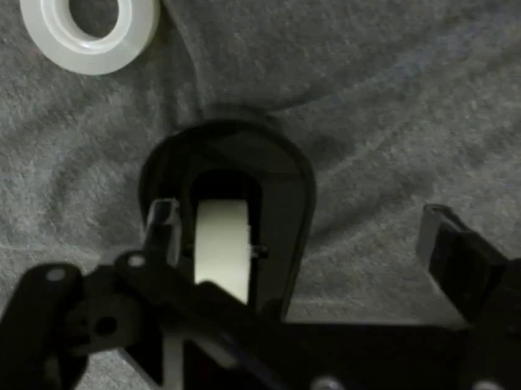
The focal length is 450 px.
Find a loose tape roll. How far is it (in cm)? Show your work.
Location: (89, 8)
Edges: (21, 11), (158, 11)
Apparent size = 158 - 21 = 137 px
True size: about 5.4 cm
Distance from the camera = focal length * true size / apparent size = 450 * 5.4 / 137 = 17.7 cm
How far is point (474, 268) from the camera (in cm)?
12.8
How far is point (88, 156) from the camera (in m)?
0.222
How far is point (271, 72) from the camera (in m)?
0.202
